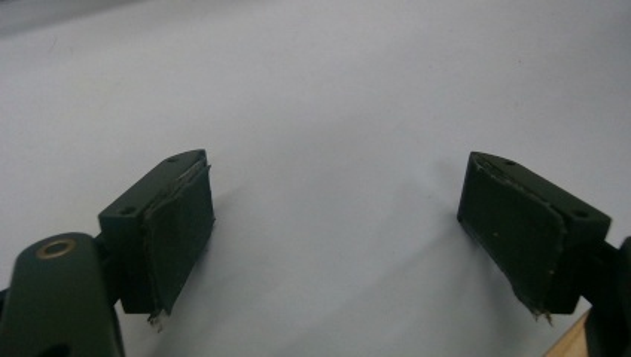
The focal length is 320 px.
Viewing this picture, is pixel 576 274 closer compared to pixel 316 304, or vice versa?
pixel 576 274

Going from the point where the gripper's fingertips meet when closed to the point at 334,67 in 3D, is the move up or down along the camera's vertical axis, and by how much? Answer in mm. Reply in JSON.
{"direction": "up", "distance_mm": 46}

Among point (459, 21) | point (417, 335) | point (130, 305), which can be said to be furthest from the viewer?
point (459, 21)

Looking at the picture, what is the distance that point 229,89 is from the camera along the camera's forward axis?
0.137 meters

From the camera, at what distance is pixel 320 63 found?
5.81 inches

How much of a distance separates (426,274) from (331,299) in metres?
0.029

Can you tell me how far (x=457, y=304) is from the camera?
9.0 centimetres

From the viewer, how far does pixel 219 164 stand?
0.115 m

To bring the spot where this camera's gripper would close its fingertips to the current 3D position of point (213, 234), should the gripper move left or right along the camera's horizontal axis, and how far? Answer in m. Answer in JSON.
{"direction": "left", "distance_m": 0.036}

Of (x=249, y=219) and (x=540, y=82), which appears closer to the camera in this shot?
(x=249, y=219)

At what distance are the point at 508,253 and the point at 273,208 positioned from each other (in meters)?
0.067

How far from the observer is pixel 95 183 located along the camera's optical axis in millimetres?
110

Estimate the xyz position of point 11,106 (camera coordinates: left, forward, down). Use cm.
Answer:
(12.3, 13.0, -2.9)

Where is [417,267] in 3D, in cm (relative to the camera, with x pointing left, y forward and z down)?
(-3.0, 9.6, 2.6)

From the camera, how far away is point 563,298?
0.066m

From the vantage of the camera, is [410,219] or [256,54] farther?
[256,54]

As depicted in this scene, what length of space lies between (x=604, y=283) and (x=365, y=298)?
0.052 metres

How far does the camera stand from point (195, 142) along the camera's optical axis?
4.76 inches

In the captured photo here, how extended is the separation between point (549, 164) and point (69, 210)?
167 millimetres

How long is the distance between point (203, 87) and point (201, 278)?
8.3 centimetres

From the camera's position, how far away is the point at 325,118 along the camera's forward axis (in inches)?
5.06

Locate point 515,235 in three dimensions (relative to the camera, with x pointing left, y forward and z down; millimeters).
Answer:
(-45, 73, 13)

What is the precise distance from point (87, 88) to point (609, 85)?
0.228 m

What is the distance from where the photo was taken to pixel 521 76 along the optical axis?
0.145 meters

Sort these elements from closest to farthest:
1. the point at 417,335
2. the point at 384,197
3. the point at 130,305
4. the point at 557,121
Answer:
the point at 130,305 < the point at 417,335 < the point at 384,197 < the point at 557,121

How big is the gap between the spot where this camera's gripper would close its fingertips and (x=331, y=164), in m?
0.008

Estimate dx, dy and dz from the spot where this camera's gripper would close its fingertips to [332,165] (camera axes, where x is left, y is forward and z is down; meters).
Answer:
(-0.001, 0.008, 0.000)
